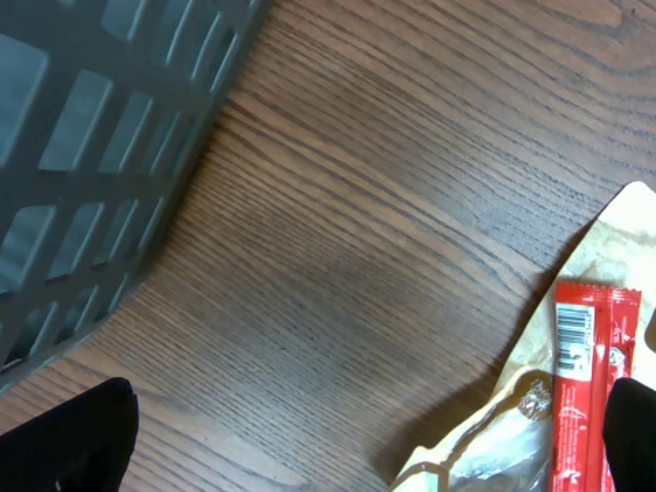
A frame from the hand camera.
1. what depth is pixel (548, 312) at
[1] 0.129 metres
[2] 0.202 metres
[2] 0.202 metres
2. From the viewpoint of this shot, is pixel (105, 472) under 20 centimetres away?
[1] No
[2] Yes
[2] Yes
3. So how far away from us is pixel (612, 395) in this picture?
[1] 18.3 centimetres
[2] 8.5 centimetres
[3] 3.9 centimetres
[2] 8.5 centimetres
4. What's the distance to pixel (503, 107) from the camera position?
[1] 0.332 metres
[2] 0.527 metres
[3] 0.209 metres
[3] 0.209 metres
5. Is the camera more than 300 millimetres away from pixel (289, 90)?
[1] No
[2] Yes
[1] No
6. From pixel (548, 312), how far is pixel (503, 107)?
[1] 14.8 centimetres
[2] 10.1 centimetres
[2] 10.1 centimetres
